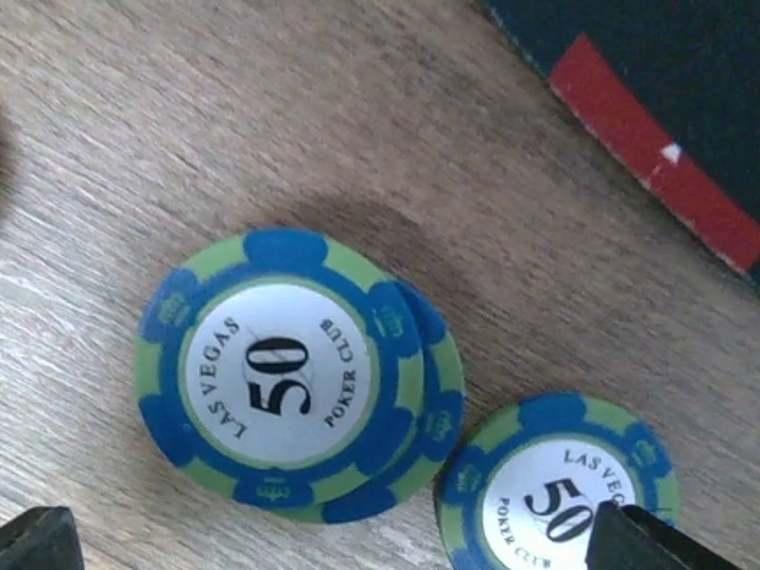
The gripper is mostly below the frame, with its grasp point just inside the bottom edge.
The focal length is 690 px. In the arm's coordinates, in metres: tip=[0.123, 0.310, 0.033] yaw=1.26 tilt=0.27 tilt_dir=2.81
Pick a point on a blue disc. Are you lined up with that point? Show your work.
Blue disc: pixel (281, 362)
Going straight down, the gripper lands at: (333, 526)
Offset right in the image ≈ -0.008 m
Offset up in the image ≈ 0.026 m
Image right, in the arm's axes = (cos(yaw), sin(yaw)) = (cos(1.26), sin(1.26)) = (0.306, 0.952)
Image up, in the arm's axes = (-sin(yaw), cos(yaw)) = (-0.952, 0.306)
Move = offset right × image right + offset up × image up = -0.008 × (0.306, 0.952) + 0.026 × (-0.952, 0.306) = (-0.027, 0.000) m
Target = tip + move = (0.123, 0.310) + (-0.027, 0.000) = (0.096, 0.310) m
Length of the move = √((-0.027)² + 0.000²) = 0.027 m
Lined up (within 0.02 m)? 0.027 ≥ 0.02, so no
